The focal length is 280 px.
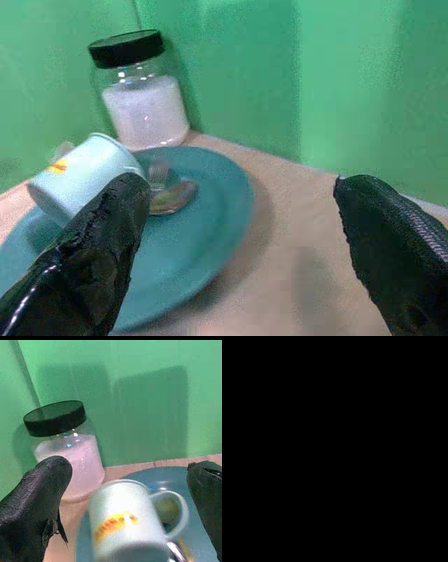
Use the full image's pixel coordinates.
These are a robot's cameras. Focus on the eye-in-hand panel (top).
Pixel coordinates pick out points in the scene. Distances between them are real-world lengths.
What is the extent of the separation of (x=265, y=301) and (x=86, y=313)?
0.501 feet

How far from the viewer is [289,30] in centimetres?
24.6

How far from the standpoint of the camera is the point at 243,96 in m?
0.324

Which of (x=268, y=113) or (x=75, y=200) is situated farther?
(x=268, y=113)

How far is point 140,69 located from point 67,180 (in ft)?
0.537

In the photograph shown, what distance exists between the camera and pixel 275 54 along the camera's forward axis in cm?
26.8

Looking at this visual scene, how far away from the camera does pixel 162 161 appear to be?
0.332 metres

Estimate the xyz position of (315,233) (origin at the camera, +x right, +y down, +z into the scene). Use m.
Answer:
(0.074, 0.056, 0.231)

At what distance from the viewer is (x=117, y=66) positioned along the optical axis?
32.4 cm

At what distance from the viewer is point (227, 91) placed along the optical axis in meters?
0.340

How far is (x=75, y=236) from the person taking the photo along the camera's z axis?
6.4 cm

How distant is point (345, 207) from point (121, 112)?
0.325 m

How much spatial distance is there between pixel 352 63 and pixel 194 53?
199mm

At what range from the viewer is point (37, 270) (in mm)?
56

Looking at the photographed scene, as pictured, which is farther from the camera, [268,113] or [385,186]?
[268,113]

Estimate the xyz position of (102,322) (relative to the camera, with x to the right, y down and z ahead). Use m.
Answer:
(-0.029, 0.038, 0.069)
